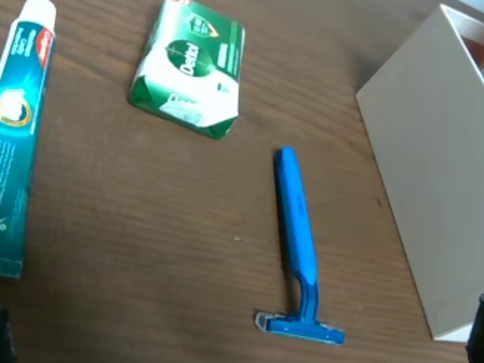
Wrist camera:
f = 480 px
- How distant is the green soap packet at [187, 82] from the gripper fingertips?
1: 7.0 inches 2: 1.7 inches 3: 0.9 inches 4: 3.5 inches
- 1
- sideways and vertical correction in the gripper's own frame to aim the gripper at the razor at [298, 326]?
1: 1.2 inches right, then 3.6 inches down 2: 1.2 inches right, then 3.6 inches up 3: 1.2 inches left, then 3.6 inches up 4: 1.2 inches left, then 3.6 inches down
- 1
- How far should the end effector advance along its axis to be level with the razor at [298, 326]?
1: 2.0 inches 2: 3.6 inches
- 2
